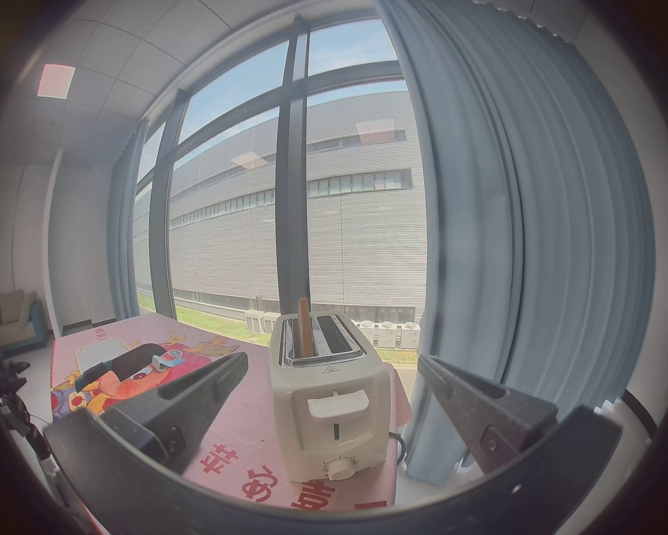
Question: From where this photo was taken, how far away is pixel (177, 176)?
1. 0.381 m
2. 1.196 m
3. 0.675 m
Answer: 2

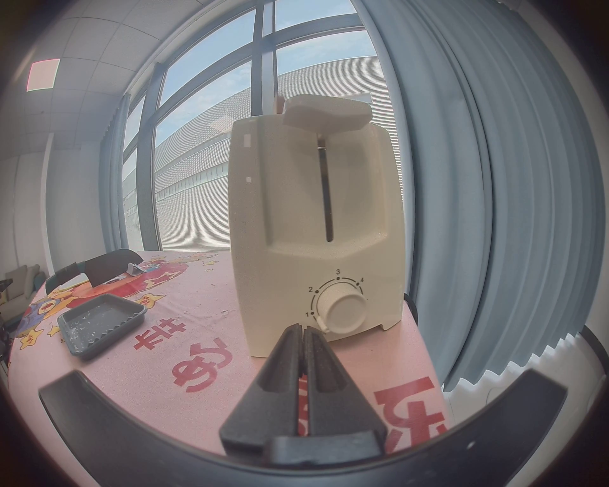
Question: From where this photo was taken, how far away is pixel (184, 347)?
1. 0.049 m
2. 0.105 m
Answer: 2

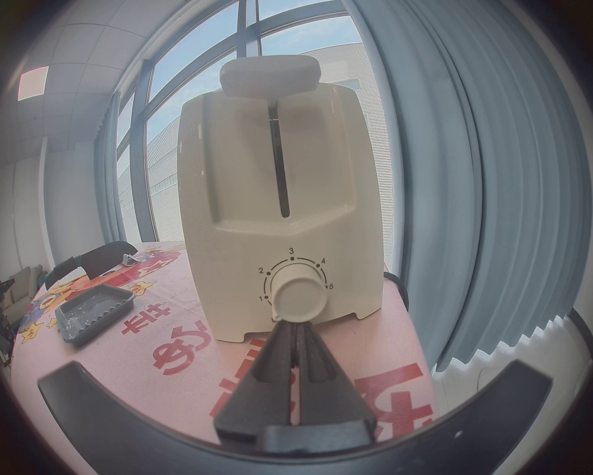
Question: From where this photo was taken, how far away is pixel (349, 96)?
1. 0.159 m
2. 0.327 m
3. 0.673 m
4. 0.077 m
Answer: 4

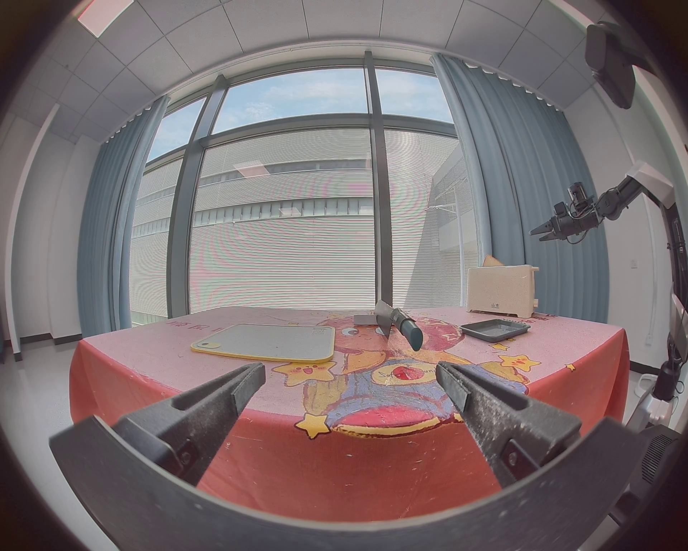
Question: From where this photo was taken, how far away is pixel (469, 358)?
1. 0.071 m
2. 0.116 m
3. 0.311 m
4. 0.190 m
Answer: 4

